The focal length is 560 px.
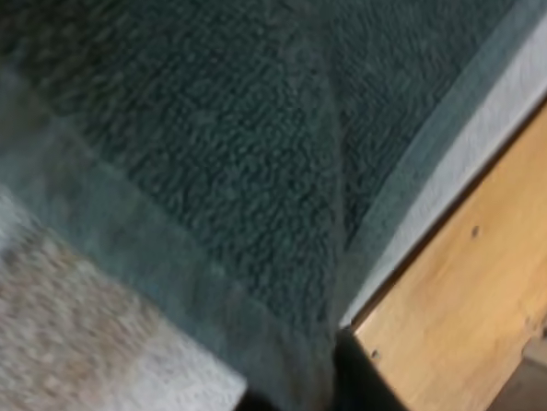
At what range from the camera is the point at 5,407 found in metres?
0.140

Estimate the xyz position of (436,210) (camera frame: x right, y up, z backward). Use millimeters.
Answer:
(61, -2, -210)

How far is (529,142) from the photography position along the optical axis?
22.6 cm

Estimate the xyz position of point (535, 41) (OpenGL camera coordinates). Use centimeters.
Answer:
(9.8, 6.1, -21.0)

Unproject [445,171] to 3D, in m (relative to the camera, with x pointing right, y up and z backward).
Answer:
(0.063, 0.012, -0.205)

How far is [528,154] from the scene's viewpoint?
228 millimetres

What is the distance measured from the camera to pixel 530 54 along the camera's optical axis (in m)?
0.210

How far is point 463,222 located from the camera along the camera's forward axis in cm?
22.2

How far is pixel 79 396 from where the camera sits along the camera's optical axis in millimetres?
150

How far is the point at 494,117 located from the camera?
21.0 cm

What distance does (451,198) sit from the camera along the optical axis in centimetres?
21.2

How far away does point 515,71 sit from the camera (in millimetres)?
209
